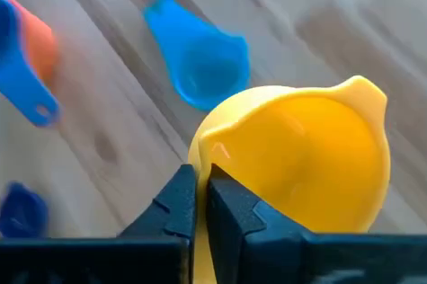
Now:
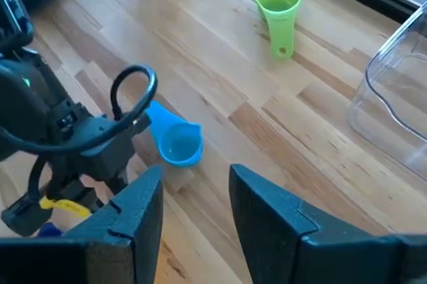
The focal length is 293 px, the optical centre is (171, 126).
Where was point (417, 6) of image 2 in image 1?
out of view
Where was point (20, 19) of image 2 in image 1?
moved
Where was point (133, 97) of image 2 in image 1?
out of view
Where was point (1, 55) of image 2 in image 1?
out of view
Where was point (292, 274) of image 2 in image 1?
on the gripper
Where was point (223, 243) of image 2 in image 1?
hidden
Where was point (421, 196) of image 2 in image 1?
out of view
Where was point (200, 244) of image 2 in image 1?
hidden
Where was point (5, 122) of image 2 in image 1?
moved
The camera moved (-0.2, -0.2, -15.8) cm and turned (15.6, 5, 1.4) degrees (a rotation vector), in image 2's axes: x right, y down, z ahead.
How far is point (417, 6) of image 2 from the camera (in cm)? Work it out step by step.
Same point in image 1: out of view, so can't triangulate
Depth ≈ 40.3 cm
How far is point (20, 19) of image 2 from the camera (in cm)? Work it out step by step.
Same point in image 1: it moved, so can't triangulate
Depth ≈ 24.1 cm
